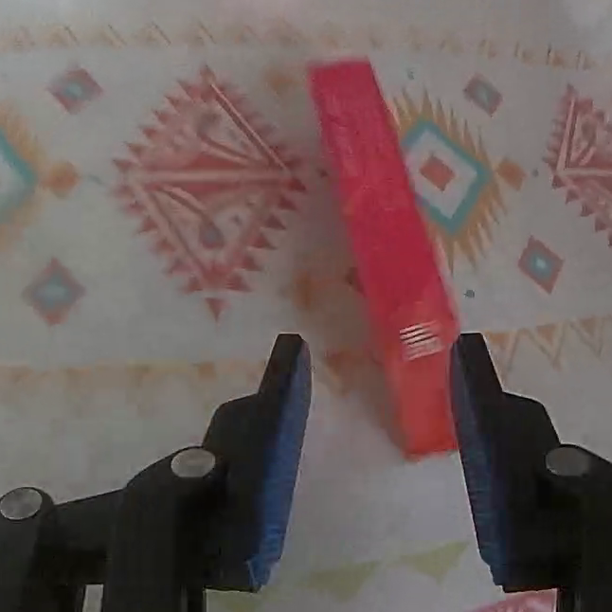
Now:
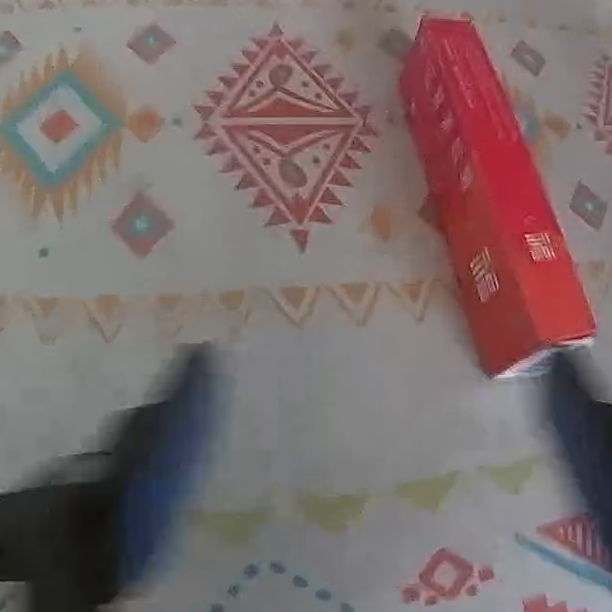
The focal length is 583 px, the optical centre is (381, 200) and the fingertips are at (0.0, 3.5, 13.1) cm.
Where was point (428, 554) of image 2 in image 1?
out of view
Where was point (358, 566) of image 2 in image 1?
out of view
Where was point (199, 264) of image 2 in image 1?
[109, 335]
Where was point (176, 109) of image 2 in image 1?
[95, 163]
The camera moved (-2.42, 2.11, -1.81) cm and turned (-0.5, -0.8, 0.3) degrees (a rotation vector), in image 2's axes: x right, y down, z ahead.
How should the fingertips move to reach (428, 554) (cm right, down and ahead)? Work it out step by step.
In image 1: out of view, so can't triangulate
Depth by eye: about 16.0 cm
Right of the camera: about 1.5 cm
Down from the camera: about 11.2 cm
From the fingertips = (right, down, depth) - fingertips = (1.5, 11.2, 16.0) - (0.0, 3.5, 13.1) = (1.5, 7.7, 2.9) cm
Between the fingers? no
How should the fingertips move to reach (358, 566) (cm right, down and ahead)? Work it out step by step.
In image 1: out of view, so can't triangulate
Depth by eye: about 15.3 cm
Right of the camera: about -0.7 cm
Down from the camera: about 11.2 cm
From the fingertips = (right, down, depth) - fingertips = (-0.7, 11.2, 15.3) - (0.0, 3.5, 13.1) = (-0.7, 7.7, 2.2) cm
Between the fingers? no
